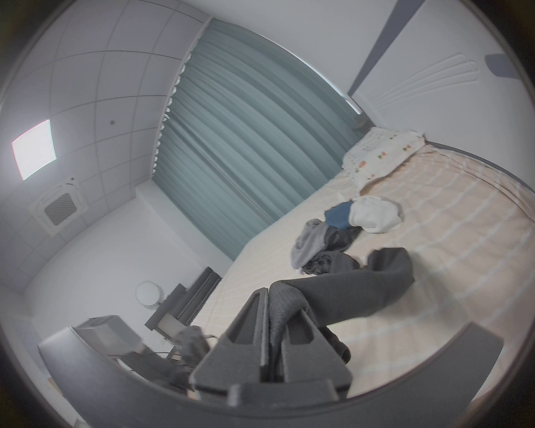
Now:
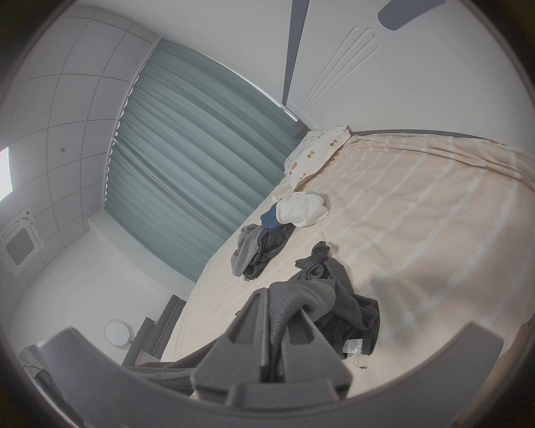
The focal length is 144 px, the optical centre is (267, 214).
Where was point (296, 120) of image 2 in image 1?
[359, 113]
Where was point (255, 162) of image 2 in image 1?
[311, 151]
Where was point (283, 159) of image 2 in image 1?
[341, 151]
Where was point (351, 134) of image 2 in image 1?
[426, 142]
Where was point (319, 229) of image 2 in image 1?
[391, 240]
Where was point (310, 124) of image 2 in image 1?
[377, 120]
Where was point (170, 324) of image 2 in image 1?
[200, 294]
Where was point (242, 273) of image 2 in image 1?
[300, 267]
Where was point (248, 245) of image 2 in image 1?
[313, 241]
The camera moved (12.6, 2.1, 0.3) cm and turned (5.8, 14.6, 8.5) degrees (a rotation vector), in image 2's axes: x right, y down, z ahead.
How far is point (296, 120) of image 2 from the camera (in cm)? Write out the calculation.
In image 1: (359, 113)
Lens distortion: too large to triangulate
Depth by eye ≈ 136.4 cm
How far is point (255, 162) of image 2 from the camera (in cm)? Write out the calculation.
In image 1: (311, 151)
Lens distortion: small
With the camera's turn undone = (311, 151) rotated by (-5.8, -14.6, -8.5) degrees = (264, 167)
Disparity in x = 264 - 255 = 9 px, too small to triangulate
Depth by eye ≈ 162.5 cm
